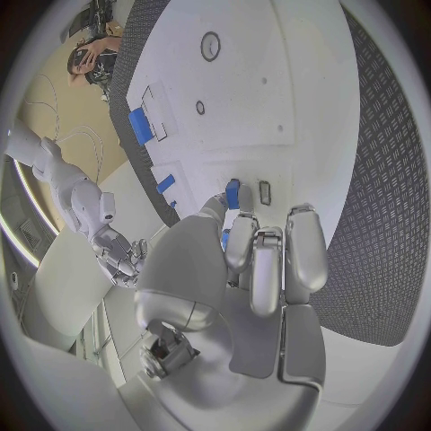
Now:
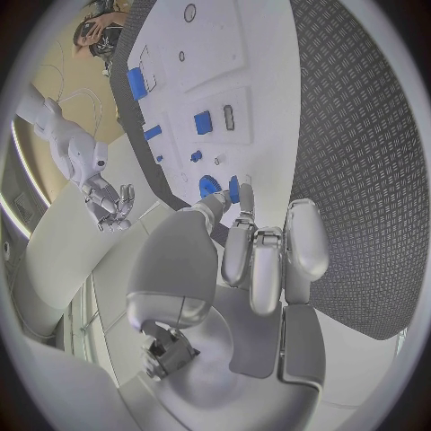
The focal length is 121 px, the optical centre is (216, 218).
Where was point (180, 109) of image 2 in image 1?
[199, 165]
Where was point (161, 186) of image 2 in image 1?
[172, 220]
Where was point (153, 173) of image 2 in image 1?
[164, 208]
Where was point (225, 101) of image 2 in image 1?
[262, 176]
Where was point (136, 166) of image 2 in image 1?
[141, 191]
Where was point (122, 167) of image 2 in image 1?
[128, 193]
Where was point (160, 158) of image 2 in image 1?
[173, 203]
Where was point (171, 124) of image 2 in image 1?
[186, 175]
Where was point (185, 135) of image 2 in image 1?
[205, 190]
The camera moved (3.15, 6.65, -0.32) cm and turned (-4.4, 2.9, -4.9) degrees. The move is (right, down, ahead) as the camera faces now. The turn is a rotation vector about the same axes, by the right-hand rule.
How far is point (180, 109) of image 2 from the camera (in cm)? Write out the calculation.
In image 1: (199, 165)
Lens distortion: too large to triangulate
Depth by eye: about 16.4 cm
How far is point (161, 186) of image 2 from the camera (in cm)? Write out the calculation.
In image 1: (172, 220)
Lens distortion: too large to triangulate
Depth by eye: about 50.4 cm
